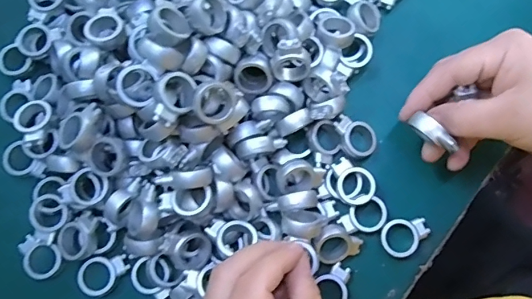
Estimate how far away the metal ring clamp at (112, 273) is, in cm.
30.9
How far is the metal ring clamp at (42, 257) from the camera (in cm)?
31.0
